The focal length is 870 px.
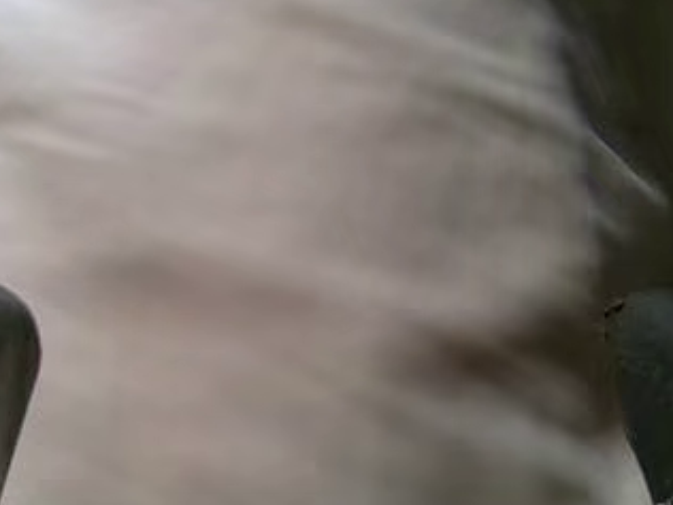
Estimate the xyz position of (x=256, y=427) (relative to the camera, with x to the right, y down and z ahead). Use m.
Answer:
(-0.012, 0.027, 0.132)

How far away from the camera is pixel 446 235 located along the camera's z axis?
0.512 ft

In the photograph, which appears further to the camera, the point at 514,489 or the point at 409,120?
the point at 409,120

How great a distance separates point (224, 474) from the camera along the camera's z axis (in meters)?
0.127

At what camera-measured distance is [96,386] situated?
138 millimetres

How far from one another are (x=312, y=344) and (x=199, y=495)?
3.1cm

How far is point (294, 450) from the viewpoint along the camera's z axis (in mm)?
129

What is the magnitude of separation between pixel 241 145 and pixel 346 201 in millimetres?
26

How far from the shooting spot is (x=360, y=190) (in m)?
0.162

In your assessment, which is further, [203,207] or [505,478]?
[203,207]

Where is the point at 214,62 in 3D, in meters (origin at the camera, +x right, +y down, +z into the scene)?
(-0.027, -0.041, 0.188)

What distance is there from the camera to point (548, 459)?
0.436 feet

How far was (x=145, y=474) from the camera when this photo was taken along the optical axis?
0.415 feet

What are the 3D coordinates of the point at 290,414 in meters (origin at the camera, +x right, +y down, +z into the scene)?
(-0.007, 0.025, 0.133)

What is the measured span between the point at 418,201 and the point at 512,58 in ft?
0.149

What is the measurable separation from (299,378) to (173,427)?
2.1 centimetres

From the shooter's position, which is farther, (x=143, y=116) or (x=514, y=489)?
(x=143, y=116)

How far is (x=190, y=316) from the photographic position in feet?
0.481

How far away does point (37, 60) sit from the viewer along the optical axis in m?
0.197

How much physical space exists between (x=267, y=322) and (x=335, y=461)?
0.091 ft

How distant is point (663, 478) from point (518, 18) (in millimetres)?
127
